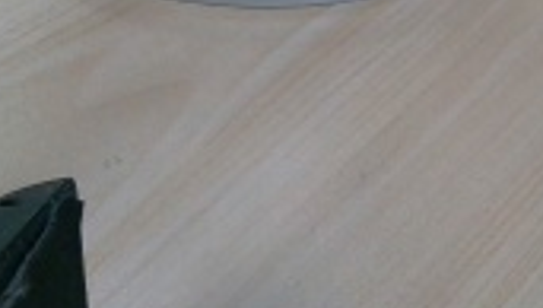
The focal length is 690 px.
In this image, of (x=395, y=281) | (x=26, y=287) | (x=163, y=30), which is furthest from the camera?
(x=163, y=30)

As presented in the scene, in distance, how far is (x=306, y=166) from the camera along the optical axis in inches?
6.40

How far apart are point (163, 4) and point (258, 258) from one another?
76 mm

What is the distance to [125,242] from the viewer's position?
0.15 metres

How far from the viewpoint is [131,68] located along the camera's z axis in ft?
0.56

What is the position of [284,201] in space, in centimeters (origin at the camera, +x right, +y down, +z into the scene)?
(0.3, 1.1, 15.7)

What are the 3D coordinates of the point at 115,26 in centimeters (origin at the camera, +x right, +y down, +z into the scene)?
(-4.0, -3.3, 17.9)

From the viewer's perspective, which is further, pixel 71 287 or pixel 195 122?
pixel 195 122

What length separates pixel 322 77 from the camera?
0.18m

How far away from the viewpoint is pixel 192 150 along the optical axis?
0.531 feet

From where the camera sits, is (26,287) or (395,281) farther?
(395,281)

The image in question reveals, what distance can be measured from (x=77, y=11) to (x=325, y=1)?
0.07 meters

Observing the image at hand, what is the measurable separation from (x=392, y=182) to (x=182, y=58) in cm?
6.1

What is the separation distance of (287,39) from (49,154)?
0.07 meters

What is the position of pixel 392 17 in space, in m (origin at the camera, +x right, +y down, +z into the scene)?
(0.033, -0.037, 0.190)

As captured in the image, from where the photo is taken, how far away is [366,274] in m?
0.15

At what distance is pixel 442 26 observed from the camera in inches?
7.46

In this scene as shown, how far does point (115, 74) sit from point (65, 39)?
1.7 cm

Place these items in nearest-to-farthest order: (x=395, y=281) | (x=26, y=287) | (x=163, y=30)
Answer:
(x=26, y=287)
(x=395, y=281)
(x=163, y=30)

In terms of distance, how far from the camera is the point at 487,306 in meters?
0.15

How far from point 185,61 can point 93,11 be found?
29 millimetres

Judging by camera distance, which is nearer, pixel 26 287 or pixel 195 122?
pixel 26 287

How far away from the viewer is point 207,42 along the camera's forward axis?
179 millimetres
